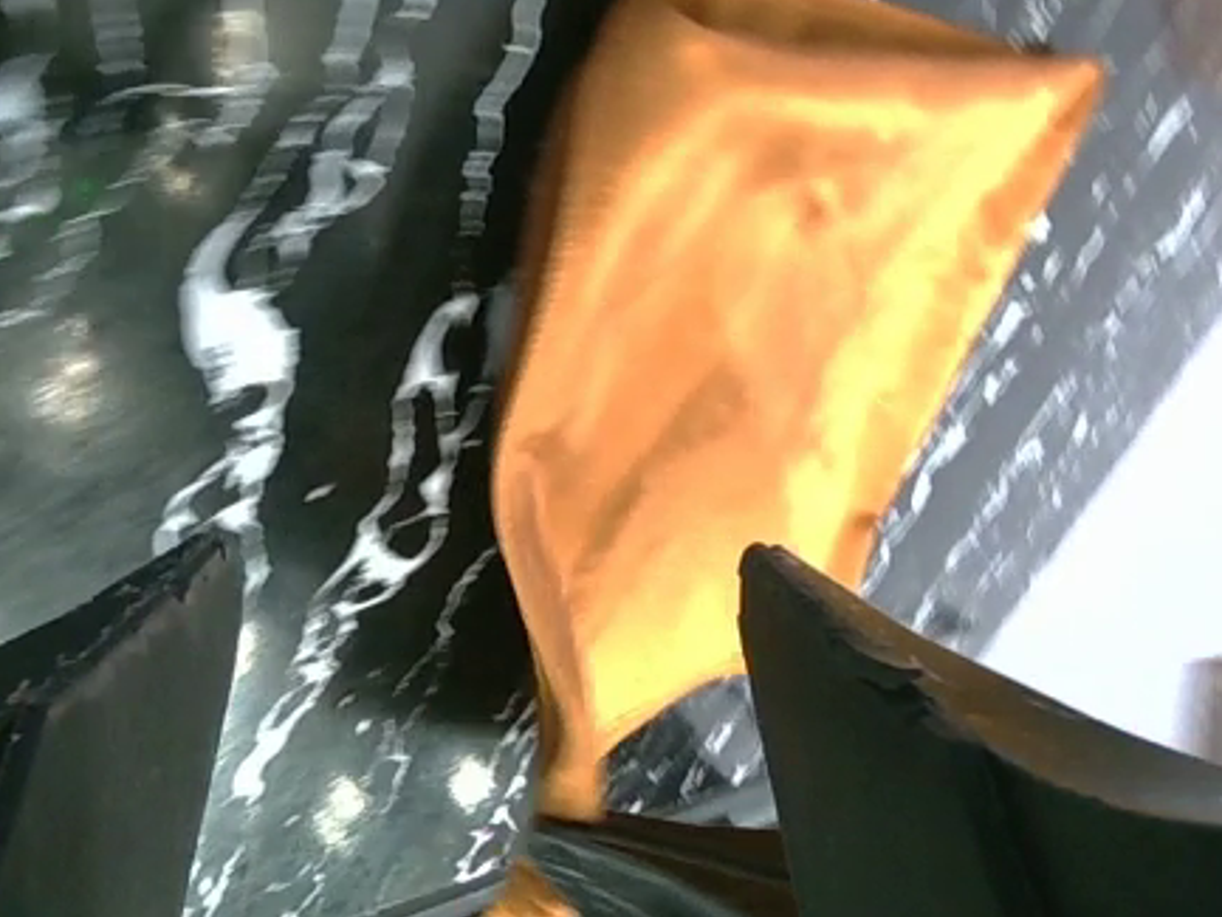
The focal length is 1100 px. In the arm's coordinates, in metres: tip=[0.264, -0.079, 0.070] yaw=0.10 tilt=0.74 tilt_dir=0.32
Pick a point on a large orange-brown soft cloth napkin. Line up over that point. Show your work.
Large orange-brown soft cloth napkin: pixel (797, 176)
Where the gripper would land: (255, 347)
Gap right in the picture: about 0.130 m
Gap up in the picture: about -0.008 m, after correcting for the viewing angle (in raw pixels, the point is above the landing spot)
Picture right, in the arm's axes = (cos(yaw), sin(yaw)) = (cos(0.10), sin(0.10)) = (0.995, 0.100)
Picture up, in the arm's axes = (-sin(yaw), cos(yaw)) = (-0.100, 0.995)
Move = gap right * picture right + gap up * picture up = 0.130 * (0.995, 0.100) + (-0.008) * (-0.100, 0.995) = (0.130, 0.005) m
Goal = tip + move = (0.264, -0.079) + (0.130, 0.005) = (0.394, -0.074) m
Distance to move = sqrt(0.130^2 + 0.005^2) = 0.130 m
Lined up to begin with (within 0.02 m)? 0.130 >= 0.02, so no
